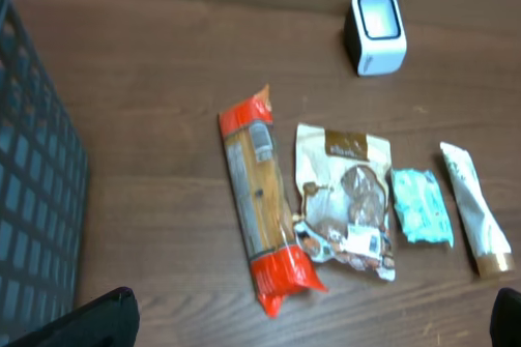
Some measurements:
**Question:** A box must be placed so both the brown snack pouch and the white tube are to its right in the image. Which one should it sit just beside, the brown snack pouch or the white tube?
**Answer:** The brown snack pouch.

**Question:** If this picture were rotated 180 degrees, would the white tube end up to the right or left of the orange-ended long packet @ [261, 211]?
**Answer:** Left.

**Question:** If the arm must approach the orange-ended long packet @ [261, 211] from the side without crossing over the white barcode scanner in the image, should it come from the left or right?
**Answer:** Left.

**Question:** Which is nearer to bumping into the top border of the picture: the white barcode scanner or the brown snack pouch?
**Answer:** The white barcode scanner.

